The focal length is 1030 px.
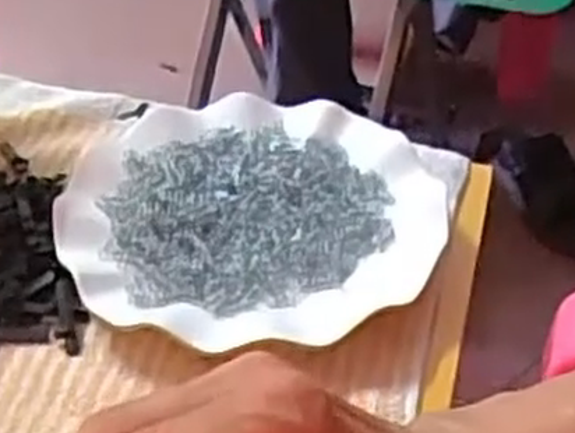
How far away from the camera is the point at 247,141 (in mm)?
546

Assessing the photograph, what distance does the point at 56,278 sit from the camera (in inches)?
18.66

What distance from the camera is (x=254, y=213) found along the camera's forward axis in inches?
20.01

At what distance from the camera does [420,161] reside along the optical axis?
0.538 metres

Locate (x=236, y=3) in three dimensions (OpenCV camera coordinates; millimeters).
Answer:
(-65, -271, 1293)

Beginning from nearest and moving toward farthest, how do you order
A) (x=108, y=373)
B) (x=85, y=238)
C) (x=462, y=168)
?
(x=108, y=373)
(x=85, y=238)
(x=462, y=168)

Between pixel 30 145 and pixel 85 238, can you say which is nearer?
pixel 85 238

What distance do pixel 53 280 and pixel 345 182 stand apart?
0.154 meters

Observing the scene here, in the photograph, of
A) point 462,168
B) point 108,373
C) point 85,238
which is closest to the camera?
point 108,373

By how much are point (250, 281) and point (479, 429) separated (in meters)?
0.160

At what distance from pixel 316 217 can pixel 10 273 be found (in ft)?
0.482

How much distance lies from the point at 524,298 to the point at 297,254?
0.789m

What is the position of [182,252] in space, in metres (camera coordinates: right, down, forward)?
(-0.049, 0.016, 0.483)

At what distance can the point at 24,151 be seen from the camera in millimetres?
563

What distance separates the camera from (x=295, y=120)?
1.845 feet

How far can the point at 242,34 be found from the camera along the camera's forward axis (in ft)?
4.444

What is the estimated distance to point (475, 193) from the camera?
1.811 ft

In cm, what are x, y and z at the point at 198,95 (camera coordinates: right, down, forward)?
(-12.4, -17.0, 143.3)

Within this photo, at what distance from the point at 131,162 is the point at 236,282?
0.095 meters

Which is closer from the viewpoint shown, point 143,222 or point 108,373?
point 108,373

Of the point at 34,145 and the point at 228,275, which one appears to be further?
the point at 34,145

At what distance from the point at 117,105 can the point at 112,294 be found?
0.596 feet

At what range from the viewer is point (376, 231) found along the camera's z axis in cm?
50.0
